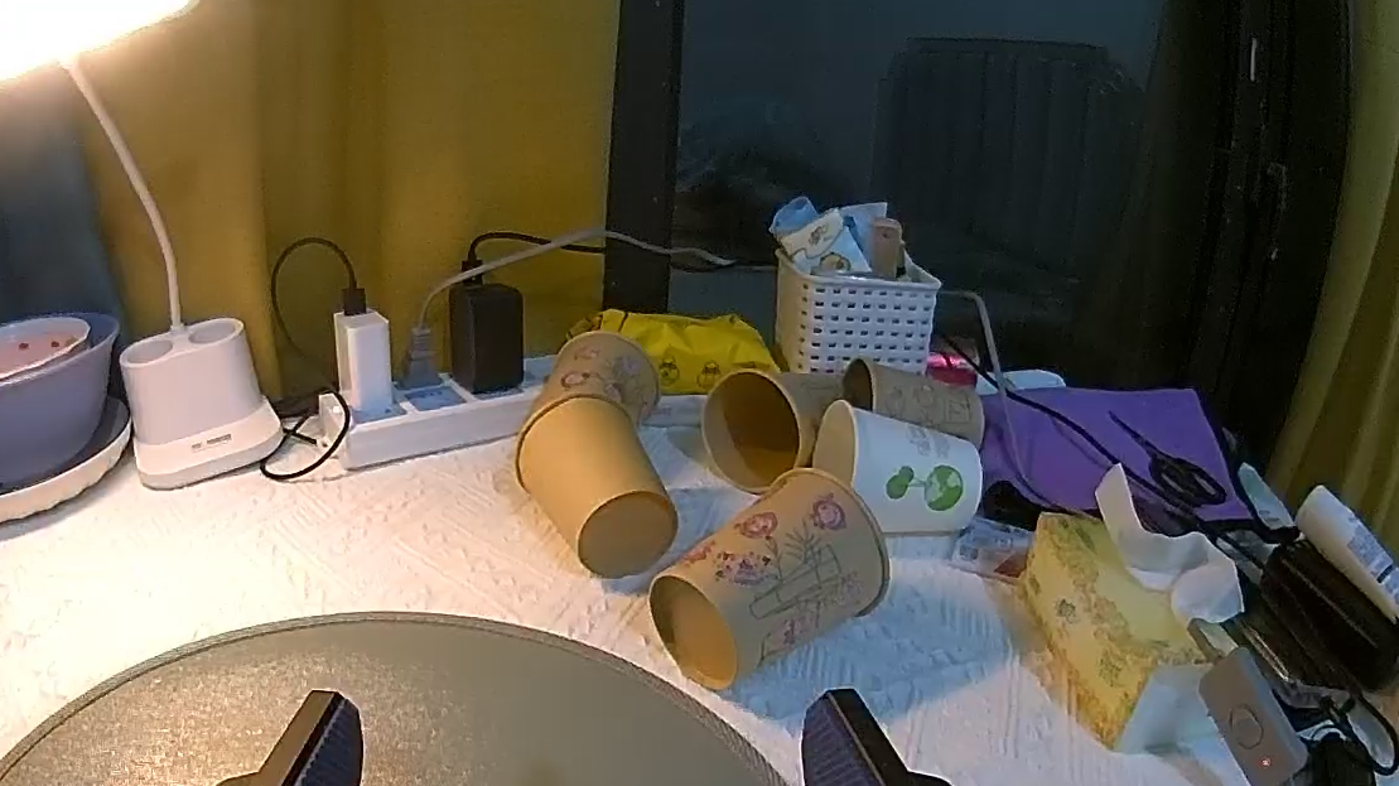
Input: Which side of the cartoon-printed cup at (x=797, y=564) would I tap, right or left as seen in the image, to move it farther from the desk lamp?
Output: Left.
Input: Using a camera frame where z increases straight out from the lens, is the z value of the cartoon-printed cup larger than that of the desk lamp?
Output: No.
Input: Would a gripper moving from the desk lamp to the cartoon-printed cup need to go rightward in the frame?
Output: Yes.
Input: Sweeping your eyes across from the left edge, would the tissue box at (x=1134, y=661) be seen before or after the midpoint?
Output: After.
